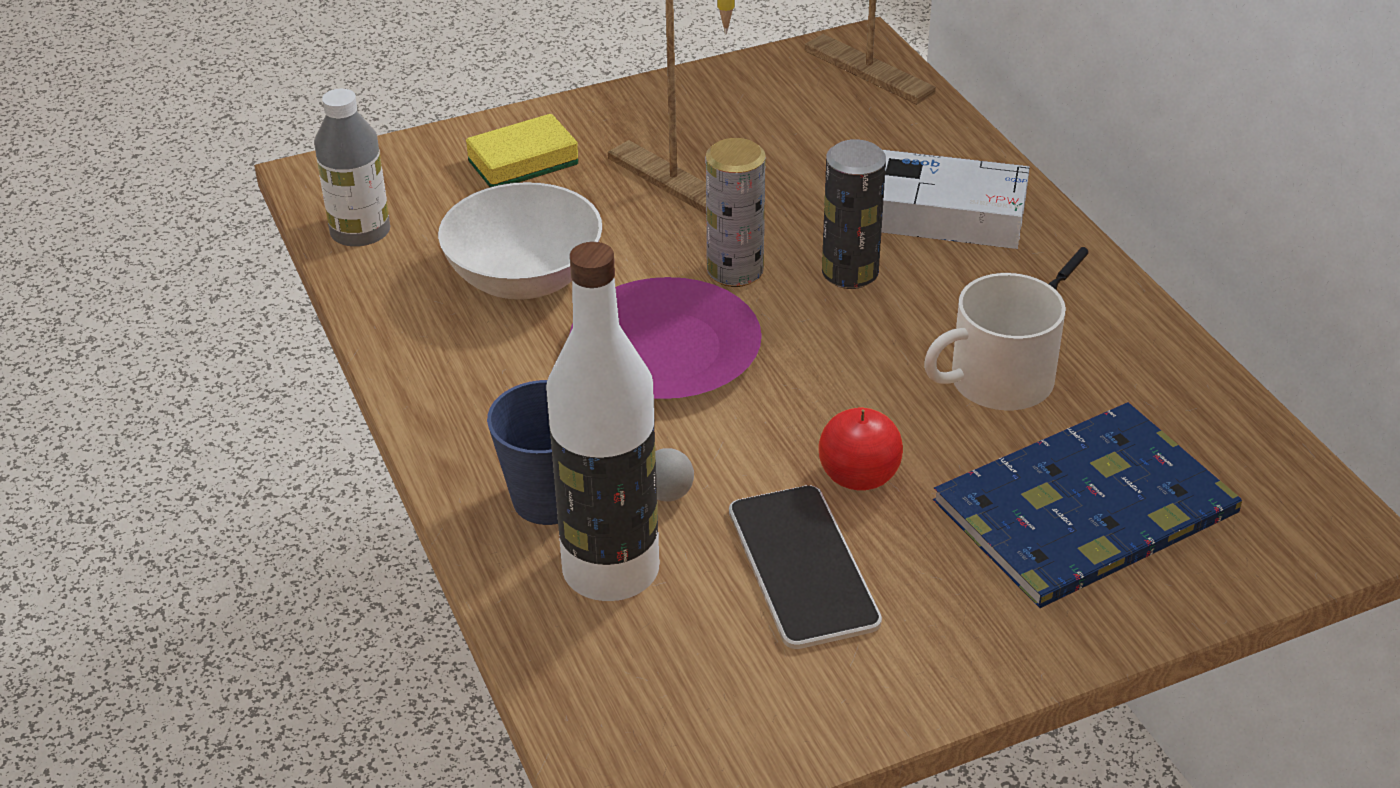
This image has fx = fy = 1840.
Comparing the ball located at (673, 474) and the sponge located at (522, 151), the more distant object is the sponge.
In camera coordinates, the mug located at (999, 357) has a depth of 5.0 feet.
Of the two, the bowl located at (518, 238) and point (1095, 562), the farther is the bowl located at (518, 238).
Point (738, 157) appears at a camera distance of 5.3 feet.
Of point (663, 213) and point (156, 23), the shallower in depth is point (663, 213).
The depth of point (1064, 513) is 4.8 feet.
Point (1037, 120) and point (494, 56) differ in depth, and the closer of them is point (1037, 120).
